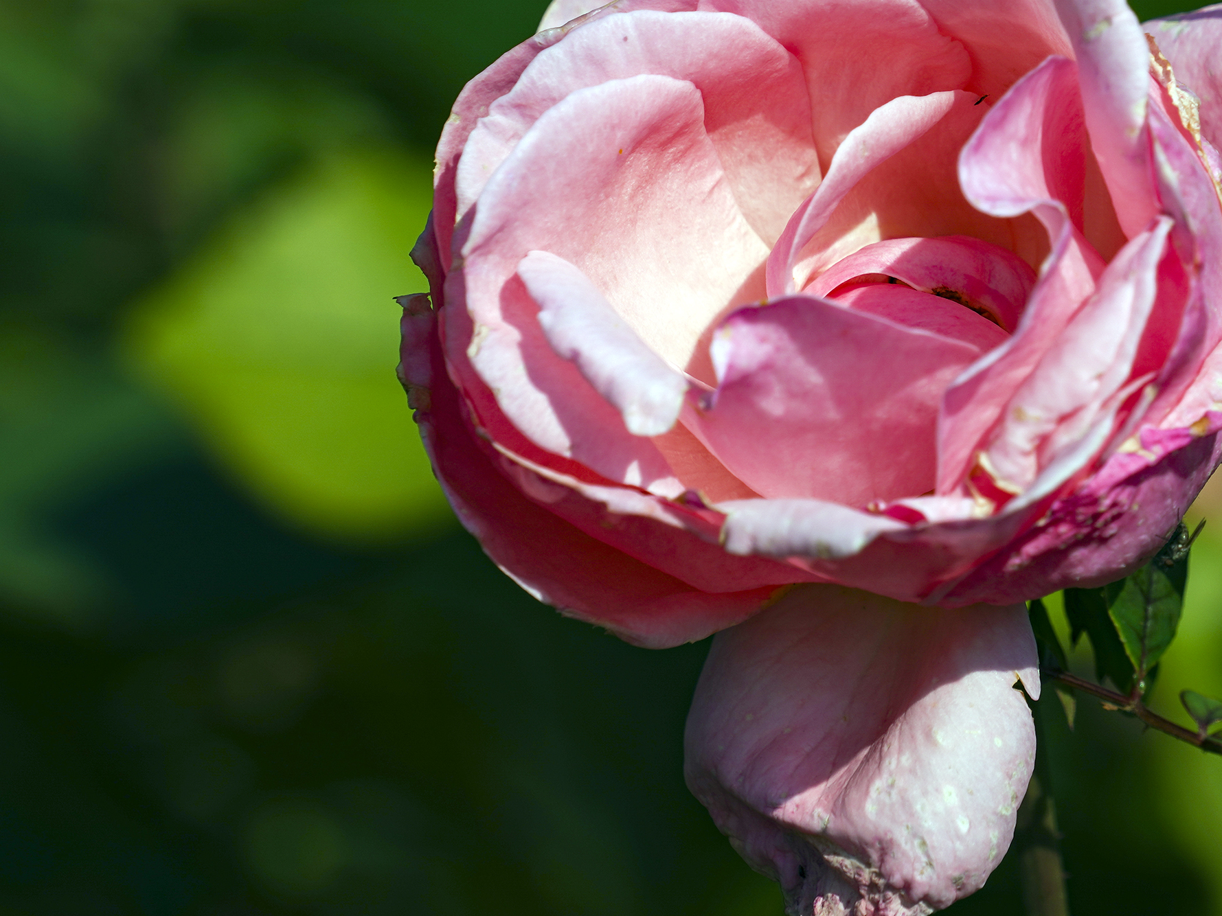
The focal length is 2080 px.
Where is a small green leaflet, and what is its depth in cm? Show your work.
Location: (1135, 614)
Edge pixels: (1098, 673), (1204, 523)
Span in the image = sqrt((1204 - 1098)^2 + (673 - 523)^2) = 184 px
Actual span: about 1.7 cm
Depth = focal length * actual span / span in the image = 2080 * 1.7 / 184 = 19.2 cm
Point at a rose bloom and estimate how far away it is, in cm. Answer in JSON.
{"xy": [894, 326], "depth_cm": 16.8}
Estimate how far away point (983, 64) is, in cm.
19.0
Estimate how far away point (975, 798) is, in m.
0.170
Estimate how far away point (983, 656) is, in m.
0.175
